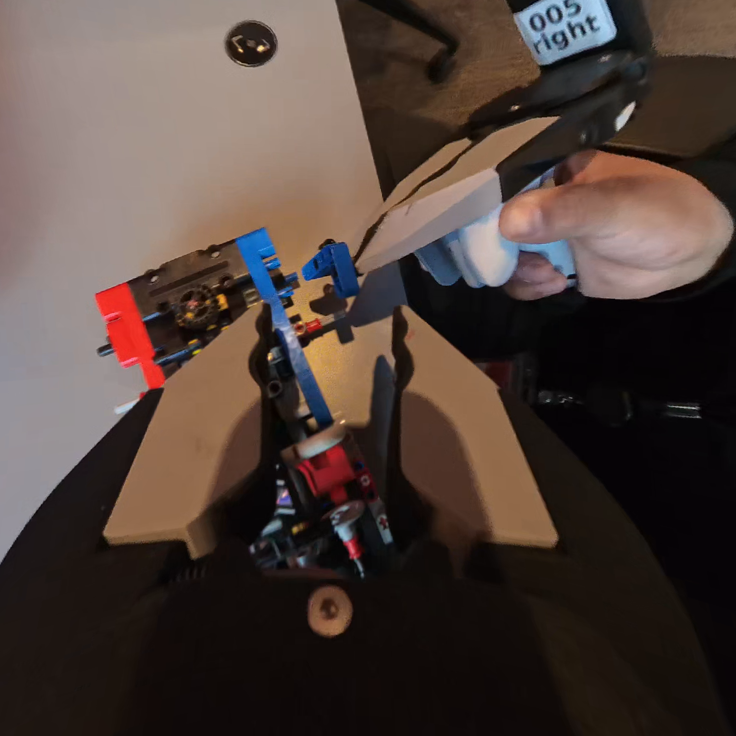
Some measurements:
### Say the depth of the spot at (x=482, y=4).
Relative to the camera, the spot at (x=482, y=4) sits at a depth of 40.9 inches.

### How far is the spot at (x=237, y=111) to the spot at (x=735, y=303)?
The spot at (x=237, y=111) and the spot at (x=735, y=303) sit about 12.8 inches from each other.

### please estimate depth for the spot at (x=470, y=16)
The distance between the lens and the spot at (x=470, y=16) is 40.6 inches.

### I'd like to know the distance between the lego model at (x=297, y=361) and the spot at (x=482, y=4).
Between the lego model at (x=297, y=361) and the spot at (x=482, y=4), the distance is 54.1 inches.

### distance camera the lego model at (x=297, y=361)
The z-distance from the camera to the lego model at (x=297, y=361) is 6.9 inches.

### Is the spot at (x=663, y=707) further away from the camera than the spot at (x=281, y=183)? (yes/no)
No

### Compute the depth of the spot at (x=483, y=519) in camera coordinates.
The camera sees the spot at (x=483, y=519) at a depth of 2.7 inches.

